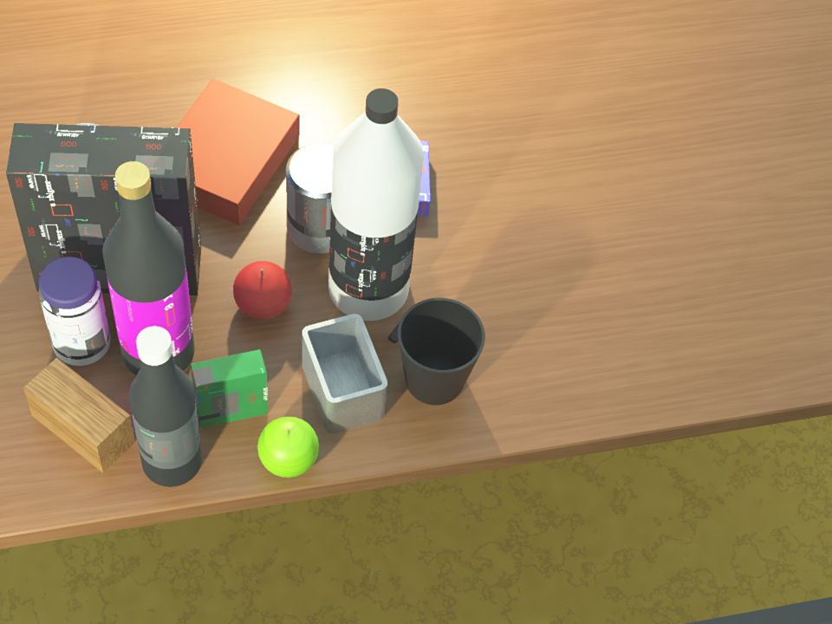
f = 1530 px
<question>Let me know the depth of the box at (230, 388).</question>
<answer>1.51 m.</answer>
<question>Report the depth value at the bin at (344, 373).</question>
<answer>1.60 m.</answer>
<question>Looking at this photo, what's the depth of the bottle at (164, 412)?</question>
<answer>1.40 m.</answer>
<question>Length of the straight line joining the bottle at (164, 412) and the box at (230, 388)?</question>
<answer>0.12 m.</answer>
<question>Please determine whether the spot at (559, 27) is closer to the camera than the spot at (121, 373).</question>
<answer>No.</answer>
<question>From where this photo was taken, how far away is the cup at (439, 347)?</question>
<answer>1.61 m.</answer>
<question>Distance between the spot at (133, 118) and the bin at (344, 373) please</question>
<answer>0.42 m.</answer>
